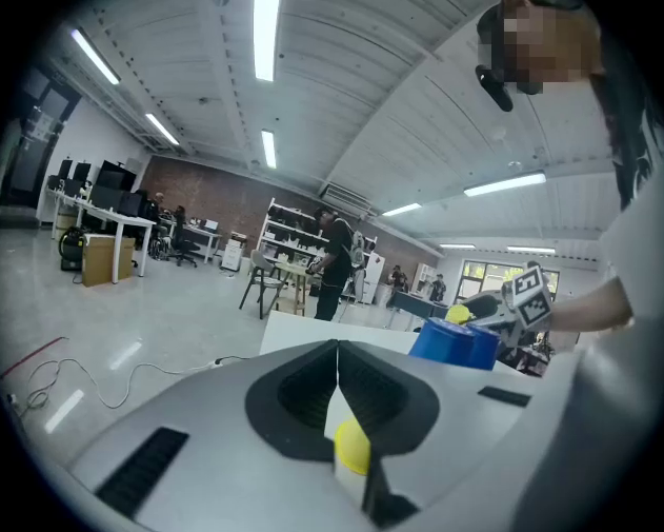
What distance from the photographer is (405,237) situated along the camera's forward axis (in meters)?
4.598

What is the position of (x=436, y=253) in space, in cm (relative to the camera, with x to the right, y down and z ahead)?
(338.0, -40.8, 460.0)

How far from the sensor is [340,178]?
134.84 inches

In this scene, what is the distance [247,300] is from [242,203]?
295.6 centimetres

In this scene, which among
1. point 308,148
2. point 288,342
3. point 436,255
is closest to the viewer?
point 288,342

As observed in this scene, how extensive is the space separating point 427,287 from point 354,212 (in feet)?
10.447

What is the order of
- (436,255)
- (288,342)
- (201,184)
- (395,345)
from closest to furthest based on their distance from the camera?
(288,342) < (395,345) < (201,184) < (436,255)

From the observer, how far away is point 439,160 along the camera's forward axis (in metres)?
1.882

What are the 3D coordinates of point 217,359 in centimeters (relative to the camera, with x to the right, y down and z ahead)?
(-82.2, 67.2, 90.3)

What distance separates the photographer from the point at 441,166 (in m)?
1.981

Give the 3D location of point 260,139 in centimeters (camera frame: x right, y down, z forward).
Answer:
(-143.8, -251.9, 252.2)

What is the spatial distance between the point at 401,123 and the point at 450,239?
386.2 cm

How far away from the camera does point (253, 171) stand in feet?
12.208

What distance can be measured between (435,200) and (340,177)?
212.7cm

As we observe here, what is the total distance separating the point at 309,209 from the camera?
4378mm

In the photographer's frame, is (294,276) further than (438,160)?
Yes

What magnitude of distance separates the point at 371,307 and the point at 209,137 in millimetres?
5869

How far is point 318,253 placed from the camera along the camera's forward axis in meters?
3.985

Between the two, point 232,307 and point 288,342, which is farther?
point 232,307

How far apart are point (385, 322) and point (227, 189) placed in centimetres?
521.8

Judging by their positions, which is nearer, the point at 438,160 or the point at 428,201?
the point at 438,160

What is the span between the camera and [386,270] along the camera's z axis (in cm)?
464.7

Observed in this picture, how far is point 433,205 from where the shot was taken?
3181mm
